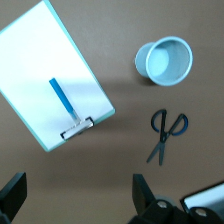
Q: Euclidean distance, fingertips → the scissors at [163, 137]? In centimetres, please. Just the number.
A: 38.2
